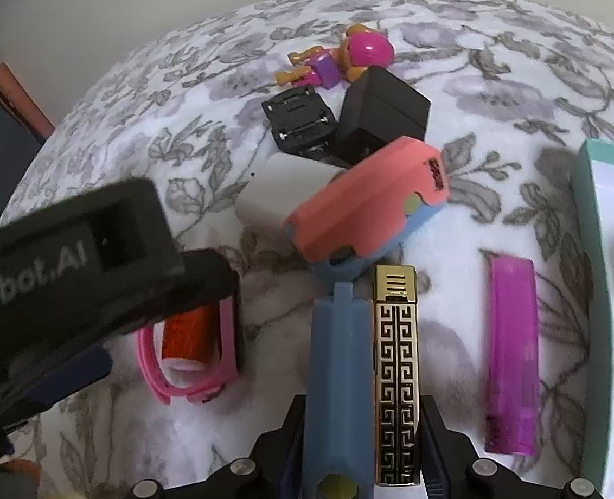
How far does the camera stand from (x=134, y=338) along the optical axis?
0.572 ft

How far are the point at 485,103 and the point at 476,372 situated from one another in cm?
17.1

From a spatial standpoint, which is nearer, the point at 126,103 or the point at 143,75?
the point at 126,103

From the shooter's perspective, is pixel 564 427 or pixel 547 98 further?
pixel 547 98

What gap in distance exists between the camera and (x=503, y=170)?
6.08 inches

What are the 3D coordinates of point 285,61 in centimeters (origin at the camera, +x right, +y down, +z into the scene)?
(-2.6, -17.5, 27.3)

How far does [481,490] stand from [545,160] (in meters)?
0.173

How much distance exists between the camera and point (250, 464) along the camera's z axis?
0.230 ft

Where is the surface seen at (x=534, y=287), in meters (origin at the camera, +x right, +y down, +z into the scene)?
(0.092, 0.012, 0.113)

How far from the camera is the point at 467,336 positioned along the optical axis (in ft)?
0.393

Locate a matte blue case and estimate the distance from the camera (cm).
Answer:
(337, 396), 8.2 cm

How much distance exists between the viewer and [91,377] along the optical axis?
0.145 meters

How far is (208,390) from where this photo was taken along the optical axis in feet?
0.439

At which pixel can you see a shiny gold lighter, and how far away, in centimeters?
(397, 374), 10.0 centimeters

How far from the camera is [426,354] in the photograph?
0.122 m

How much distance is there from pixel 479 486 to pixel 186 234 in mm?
195

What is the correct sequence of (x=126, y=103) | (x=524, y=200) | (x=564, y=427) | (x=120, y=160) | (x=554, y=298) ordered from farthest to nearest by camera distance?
(x=126, y=103) > (x=120, y=160) > (x=524, y=200) > (x=554, y=298) > (x=564, y=427)

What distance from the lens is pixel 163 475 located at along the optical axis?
12.8 centimetres

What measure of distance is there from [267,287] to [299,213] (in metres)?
0.050
